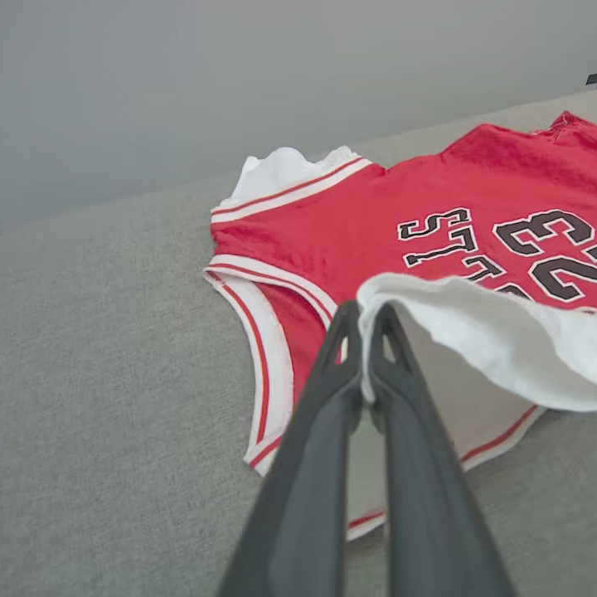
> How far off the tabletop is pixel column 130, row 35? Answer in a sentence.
Its height is 5.9 centimetres.
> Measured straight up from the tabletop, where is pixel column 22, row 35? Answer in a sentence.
It's 7.7 centimetres up.
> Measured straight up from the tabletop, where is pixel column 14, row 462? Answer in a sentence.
Its height is 0.0 centimetres.
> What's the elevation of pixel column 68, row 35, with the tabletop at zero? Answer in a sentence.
It's 6.9 centimetres up.
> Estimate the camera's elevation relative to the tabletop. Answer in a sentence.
It's 22.2 centimetres up.
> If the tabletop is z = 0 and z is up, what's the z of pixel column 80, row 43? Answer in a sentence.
Its height is 5.8 centimetres.
